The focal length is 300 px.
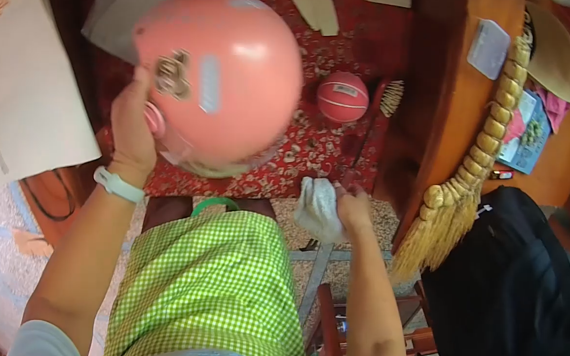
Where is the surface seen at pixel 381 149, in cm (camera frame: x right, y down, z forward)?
(20.7, -6.2, 61.4)

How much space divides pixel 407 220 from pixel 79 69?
2.140 feet

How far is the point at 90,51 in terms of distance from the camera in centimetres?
41.9

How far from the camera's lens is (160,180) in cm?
60.0

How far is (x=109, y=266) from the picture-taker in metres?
0.291

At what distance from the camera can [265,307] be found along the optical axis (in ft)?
1.594

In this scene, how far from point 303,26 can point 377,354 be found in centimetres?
50.2

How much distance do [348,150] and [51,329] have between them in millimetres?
579

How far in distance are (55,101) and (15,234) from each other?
1.593 meters

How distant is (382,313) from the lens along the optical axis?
370 millimetres

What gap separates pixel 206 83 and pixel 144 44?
0.091 m

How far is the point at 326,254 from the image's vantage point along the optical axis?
1.438 m

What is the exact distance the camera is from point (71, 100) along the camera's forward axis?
1.005ft

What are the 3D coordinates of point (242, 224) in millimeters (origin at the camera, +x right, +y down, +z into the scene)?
(-83, 92, 586)

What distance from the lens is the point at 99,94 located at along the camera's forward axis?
47.4cm

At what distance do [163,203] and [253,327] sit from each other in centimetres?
41.0

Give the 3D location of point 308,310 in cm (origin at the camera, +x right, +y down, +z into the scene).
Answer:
(17.2, 82.1, 175.3)

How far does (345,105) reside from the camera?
47.1 centimetres
